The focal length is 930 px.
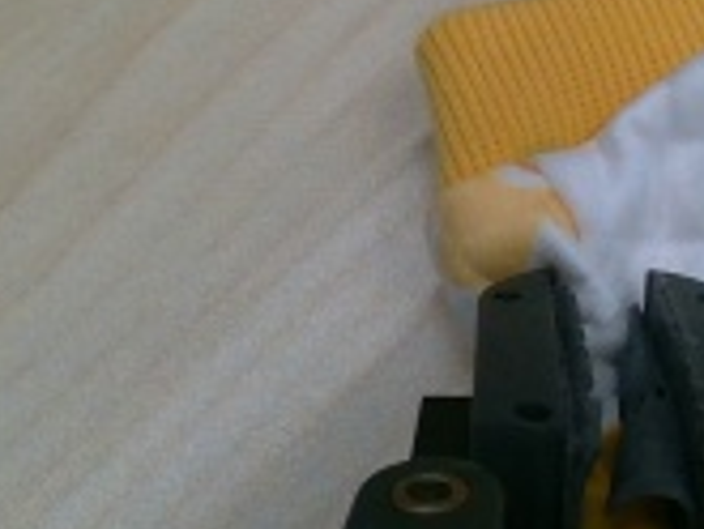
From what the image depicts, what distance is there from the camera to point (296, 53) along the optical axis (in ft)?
0.45

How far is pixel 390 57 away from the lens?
0.14 m

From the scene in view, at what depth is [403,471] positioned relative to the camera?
0.241 ft

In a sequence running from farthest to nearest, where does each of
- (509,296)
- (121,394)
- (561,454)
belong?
(121,394)
(509,296)
(561,454)

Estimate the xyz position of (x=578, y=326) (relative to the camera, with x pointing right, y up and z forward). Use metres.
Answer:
(0.023, -0.006, 0.092)

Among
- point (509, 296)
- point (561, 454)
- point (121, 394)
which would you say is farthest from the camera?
point (121, 394)

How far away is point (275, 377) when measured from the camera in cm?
11.7

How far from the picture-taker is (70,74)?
0.14m

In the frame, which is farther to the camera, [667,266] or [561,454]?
[667,266]

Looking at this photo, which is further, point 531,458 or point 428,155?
point 428,155

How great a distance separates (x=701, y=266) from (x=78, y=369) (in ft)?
0.25

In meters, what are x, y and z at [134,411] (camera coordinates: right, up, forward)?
(-0.026, -0.018, 0.117)

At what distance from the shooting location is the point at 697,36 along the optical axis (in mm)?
116

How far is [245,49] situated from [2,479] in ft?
0.21

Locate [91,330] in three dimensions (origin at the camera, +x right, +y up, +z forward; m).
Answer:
(-0.032, -0.008, 0.122)

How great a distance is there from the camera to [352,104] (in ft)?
0.43

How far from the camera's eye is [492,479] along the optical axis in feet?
0.23

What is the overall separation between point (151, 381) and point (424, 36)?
0.06 m

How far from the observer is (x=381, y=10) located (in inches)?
5.43

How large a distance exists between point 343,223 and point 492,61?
0.03 m

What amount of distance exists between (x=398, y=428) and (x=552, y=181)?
3.5 centimetres
